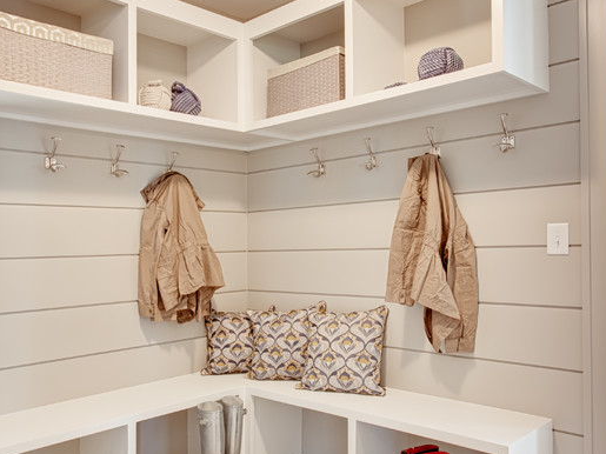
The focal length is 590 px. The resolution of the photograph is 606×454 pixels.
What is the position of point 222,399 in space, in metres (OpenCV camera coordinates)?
(-0.36, 0.76, 2.59)

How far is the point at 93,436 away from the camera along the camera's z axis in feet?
8.02

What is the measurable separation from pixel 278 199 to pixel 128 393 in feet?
4.08

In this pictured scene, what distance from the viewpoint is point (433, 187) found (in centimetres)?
243

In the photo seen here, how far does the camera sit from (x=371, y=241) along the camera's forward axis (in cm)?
277

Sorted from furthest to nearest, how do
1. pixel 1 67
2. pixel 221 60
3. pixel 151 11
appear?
1. pixel 221 60
2. pixel 151 11
3. pixel 1 67

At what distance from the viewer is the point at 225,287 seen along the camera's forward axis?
125 inches

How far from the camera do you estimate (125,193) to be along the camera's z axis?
2.73 meters

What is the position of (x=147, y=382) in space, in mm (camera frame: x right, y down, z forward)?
(-740, 740, 2764)

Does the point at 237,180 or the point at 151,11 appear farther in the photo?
the point at 237,180

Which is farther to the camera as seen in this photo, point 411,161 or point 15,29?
point 411,161

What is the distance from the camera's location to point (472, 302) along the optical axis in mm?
2358

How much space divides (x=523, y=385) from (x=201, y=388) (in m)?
1.35

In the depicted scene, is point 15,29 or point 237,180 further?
point 237,180

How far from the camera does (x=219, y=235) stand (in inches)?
125

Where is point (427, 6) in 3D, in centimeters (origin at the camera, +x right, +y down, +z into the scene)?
(54, -97, 261)

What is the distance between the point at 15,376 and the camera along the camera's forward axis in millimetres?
2322

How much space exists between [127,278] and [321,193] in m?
1.03

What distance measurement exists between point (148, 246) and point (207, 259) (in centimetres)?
29

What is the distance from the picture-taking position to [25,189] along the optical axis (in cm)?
239

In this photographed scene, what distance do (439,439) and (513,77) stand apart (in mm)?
1268

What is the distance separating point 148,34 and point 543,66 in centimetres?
178

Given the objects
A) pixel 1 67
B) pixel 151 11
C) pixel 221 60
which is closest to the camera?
pixel 1 67
